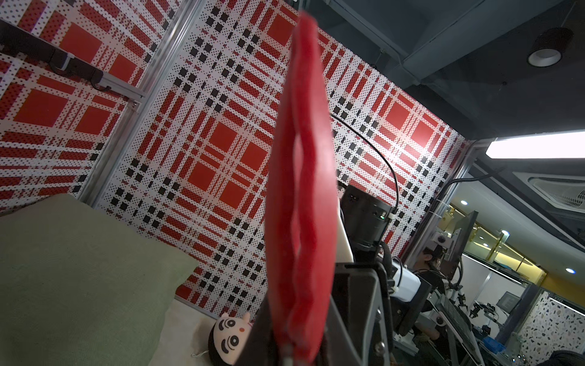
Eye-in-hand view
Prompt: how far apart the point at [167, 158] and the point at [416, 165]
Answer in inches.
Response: roughly 33.1 in

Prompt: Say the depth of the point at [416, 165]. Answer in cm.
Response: roughly 72.7 cm

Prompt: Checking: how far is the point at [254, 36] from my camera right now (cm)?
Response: roughly 64.6 cm

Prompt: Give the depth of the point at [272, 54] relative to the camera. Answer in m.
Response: roughly 0.655 m

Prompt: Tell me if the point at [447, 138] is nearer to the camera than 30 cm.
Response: no

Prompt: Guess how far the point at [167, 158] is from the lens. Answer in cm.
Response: roughly 65.7 cm

